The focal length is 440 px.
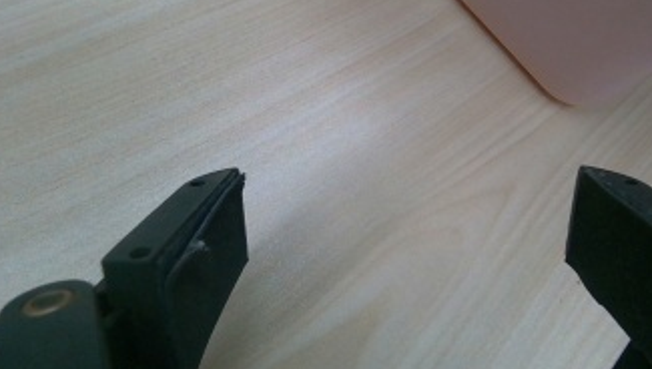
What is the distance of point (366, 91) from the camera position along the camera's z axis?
0.167m

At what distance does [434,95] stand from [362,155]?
43 millimetres

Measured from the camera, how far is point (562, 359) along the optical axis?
15.0cm

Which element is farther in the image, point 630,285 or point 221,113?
point 221,113

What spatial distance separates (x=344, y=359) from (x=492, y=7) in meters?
0.153

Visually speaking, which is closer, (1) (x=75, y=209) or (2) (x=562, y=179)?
(1) (x=75, y=209)

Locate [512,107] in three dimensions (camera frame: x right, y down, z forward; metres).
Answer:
(0.081, -0.033, 0.181)

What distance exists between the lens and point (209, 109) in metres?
0.151

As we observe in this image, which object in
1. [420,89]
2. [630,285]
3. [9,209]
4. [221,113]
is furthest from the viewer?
[420,89]

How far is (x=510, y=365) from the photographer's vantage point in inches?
5.73

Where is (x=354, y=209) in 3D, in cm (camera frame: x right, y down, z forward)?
(1.0, 0.9, 15.1)

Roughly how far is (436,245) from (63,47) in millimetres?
141

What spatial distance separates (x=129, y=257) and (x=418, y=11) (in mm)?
163

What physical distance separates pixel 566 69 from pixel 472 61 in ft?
0.127

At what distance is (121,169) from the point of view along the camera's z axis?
0.138 m

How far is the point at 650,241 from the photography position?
0.224 feet

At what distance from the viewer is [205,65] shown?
0.509 ft

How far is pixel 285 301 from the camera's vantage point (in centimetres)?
13.7

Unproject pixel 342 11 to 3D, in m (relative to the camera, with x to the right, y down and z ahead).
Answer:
(0.007, -0.071, 0.176)

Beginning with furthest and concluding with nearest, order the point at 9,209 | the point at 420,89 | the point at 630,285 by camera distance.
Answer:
the point at 420,89
the point at 9,209
the point at 630,285

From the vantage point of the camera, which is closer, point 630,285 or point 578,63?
point 630,285

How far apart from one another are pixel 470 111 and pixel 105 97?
0.134 m

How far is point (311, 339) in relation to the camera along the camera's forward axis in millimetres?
135
